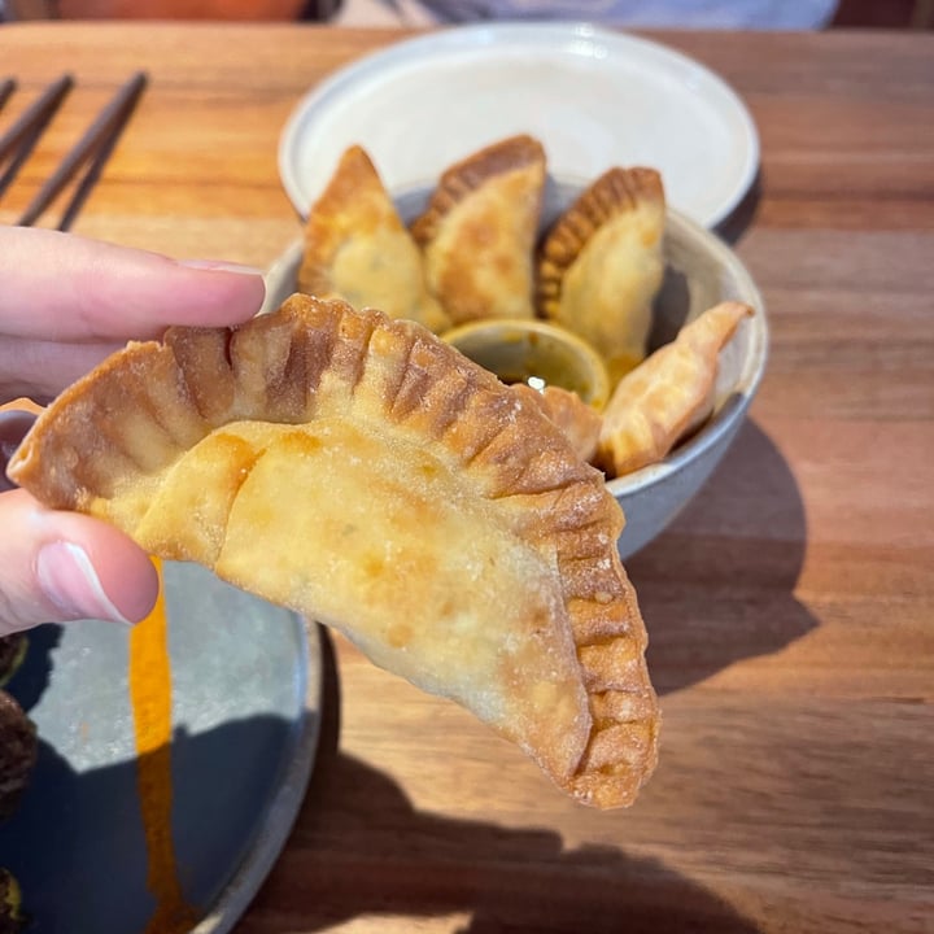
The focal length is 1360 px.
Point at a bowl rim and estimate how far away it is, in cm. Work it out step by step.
Location: (715, 422)
Edge pixels: (267, 274), (762, 379)
Apparent size = √((762 - 267)² + (379 - 274)²) = 506 px
Real size ≈ 14.7 cm
Depth = focal length × real size / apparent size = 1360 × 14.7 / 506 = 39.5 cm
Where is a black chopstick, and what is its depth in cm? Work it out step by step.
Location: (86, 151)
Edge pixels: (27, 226), (145, 74)
Apparent size = √((145 - 27)² + (226 - 74)²) = 192 px
Real size ≈ 8.9 cm
Depth = focal length × real size / apparent size = 1360 × 8.9 / 192 = 63.0 cm
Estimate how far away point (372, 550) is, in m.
0.314
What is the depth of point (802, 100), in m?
0.640
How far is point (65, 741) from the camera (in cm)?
40.4
